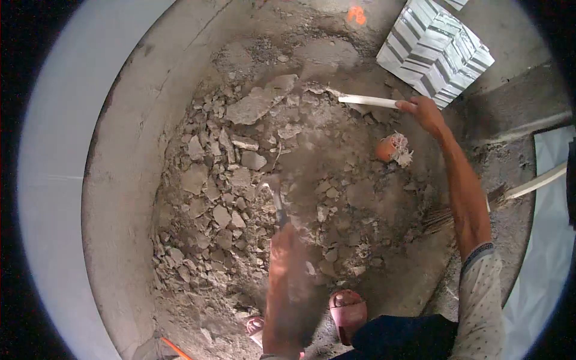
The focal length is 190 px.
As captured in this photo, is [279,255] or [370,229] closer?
[279,255]

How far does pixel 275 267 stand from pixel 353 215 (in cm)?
24.2

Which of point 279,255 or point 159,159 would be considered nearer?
point 279,255

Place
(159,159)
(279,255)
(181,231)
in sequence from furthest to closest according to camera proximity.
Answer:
(181,231) > (159,159) > (279,255)

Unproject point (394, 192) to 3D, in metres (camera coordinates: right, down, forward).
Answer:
(0.267, 0.028, 0.474)

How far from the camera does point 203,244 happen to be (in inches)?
17.96

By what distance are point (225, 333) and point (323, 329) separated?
0.35m

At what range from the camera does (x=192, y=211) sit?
0.46m

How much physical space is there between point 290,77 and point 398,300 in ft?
2.60

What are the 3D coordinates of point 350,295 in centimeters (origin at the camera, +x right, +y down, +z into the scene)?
(14.9, 33.2, 45.9)

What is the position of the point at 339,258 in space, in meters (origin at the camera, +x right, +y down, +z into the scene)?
(0.108, 0.203, 0.463)

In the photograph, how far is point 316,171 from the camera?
0.47 metres

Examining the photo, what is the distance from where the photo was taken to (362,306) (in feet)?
1.51

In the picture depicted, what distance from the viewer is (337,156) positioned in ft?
1.56

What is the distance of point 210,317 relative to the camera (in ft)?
1.52

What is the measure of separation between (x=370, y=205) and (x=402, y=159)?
0.15m

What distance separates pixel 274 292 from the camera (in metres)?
0.34

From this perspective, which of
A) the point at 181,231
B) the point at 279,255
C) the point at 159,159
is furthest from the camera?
the point at 181,231

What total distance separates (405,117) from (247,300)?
0.73 meters

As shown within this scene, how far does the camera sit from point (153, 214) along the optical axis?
17.41 inches

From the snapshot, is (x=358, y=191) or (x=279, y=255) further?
(x=358, y=191)

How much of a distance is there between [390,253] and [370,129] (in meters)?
0.36

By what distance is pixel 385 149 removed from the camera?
474 millimetres
